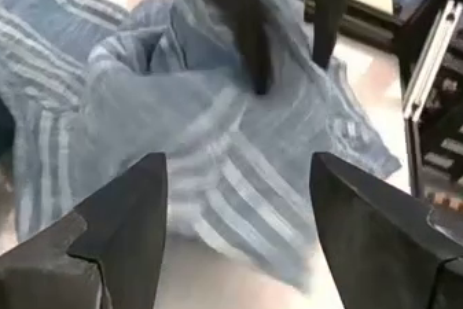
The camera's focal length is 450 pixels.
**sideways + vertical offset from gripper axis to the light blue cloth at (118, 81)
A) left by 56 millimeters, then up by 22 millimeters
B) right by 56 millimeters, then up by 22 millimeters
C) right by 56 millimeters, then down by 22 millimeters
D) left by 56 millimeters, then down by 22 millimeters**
D)

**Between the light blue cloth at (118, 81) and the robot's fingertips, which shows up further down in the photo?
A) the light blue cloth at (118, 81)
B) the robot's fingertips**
B)

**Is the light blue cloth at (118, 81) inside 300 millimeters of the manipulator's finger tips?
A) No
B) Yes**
B)

